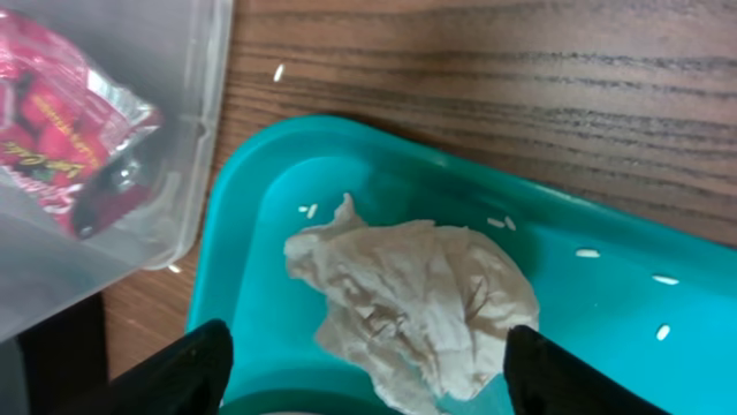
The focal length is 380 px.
Operator: which is further from the gripper's fingertips, the red wrapper or the teal tray located at x=318, y=157? give the object's name.
Robot: red wrapper
Operator: Is the white tissue sitting within 4.4 centimeters of the gripper's centerline?
Robot: yes
Operator: In comparison to the white tissue, how is the teal tray located at x=318, y=157 placed relative to the camera: closer or farther?
Robot: farther
